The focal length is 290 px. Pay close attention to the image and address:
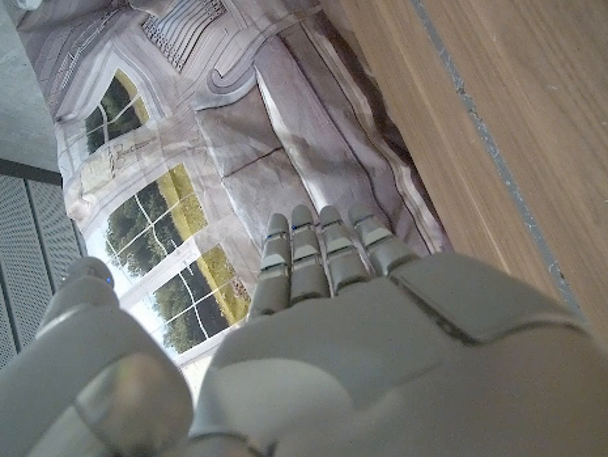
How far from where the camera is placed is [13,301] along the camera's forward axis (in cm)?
110.5

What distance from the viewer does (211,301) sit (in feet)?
2.028

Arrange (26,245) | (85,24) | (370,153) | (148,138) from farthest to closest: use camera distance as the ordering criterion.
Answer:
1. (26,245)
2. (85,24)
3. (148,138)
4. (370,153)

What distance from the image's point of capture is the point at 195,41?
2.186ft

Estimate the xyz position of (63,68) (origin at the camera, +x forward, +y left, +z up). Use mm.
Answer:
(763, 667, 406)

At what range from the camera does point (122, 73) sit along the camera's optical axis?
0.734 metres

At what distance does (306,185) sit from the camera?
0.618 meters

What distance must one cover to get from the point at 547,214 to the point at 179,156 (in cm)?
62.6

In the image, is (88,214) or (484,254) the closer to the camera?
(484,254)

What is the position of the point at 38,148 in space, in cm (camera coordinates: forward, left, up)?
(131.4, 128.0, 35.3)

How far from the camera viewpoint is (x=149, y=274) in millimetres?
644

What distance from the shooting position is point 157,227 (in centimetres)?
62.3

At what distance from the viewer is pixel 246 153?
2.083ft

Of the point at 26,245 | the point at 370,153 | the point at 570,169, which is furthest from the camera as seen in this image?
the point at 26,245

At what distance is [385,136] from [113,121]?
0.702 meters

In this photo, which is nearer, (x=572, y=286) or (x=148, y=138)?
(x=572, y=286)

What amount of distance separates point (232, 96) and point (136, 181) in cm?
28.4

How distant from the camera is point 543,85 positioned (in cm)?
23.2

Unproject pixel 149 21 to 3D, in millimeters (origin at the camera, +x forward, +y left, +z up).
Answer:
(681, 373, 456)

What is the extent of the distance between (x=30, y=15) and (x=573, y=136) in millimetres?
1284

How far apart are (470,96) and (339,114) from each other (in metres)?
0.327

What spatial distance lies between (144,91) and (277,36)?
14.53 inches

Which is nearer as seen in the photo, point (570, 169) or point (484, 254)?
point (570, 169)
